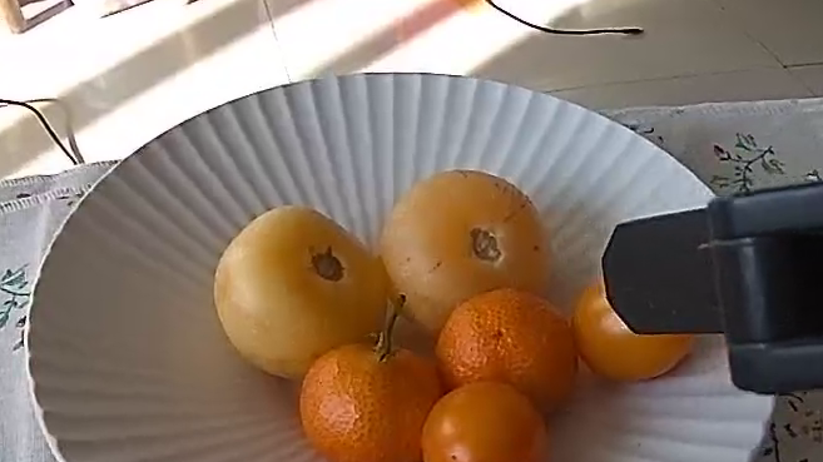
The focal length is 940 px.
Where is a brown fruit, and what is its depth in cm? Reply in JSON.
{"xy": [460, 234], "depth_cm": 25.9}
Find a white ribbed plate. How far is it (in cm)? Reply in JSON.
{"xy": [153, 416], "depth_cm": 22.4}
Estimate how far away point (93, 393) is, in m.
0.218
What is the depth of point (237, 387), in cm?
24.9
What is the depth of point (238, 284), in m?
0.240
